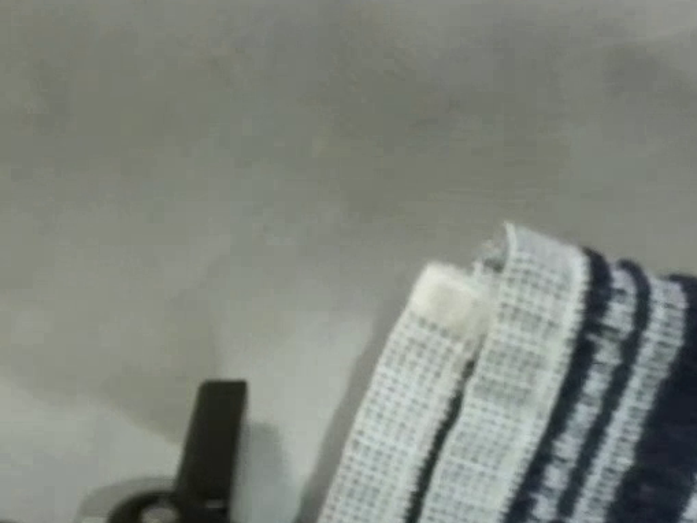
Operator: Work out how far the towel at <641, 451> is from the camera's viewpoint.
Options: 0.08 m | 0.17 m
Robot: 0.17 m
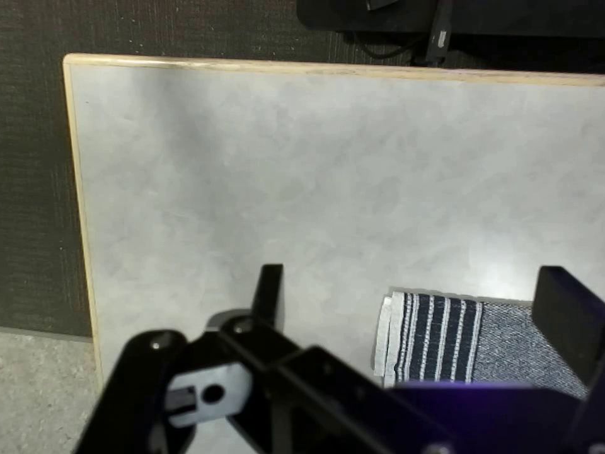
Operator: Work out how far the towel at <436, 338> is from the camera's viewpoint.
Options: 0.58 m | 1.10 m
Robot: 0.58 m
